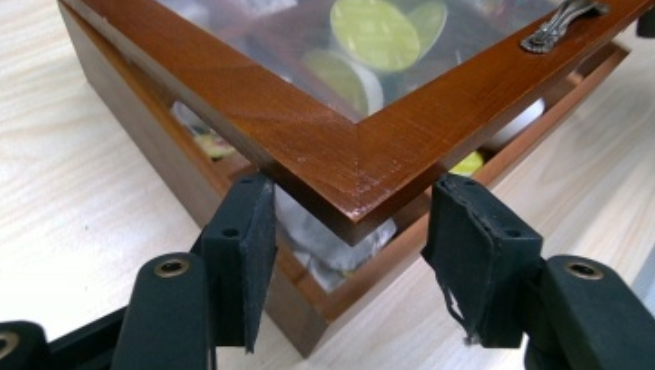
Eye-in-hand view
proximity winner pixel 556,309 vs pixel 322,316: pixel 556,309
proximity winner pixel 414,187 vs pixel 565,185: pixel 414,187
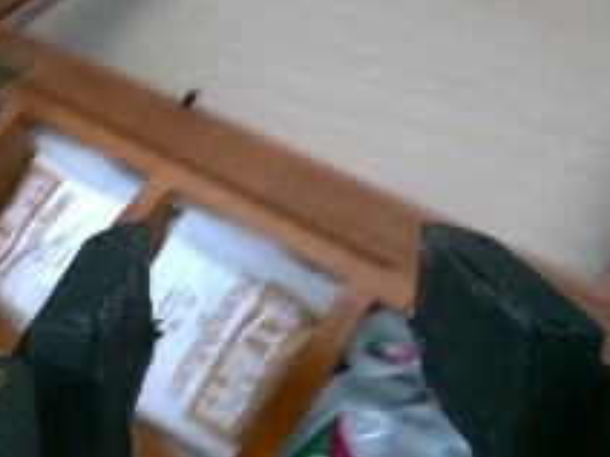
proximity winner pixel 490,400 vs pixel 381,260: pixel 490,400
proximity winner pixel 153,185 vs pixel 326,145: pixel 153,185
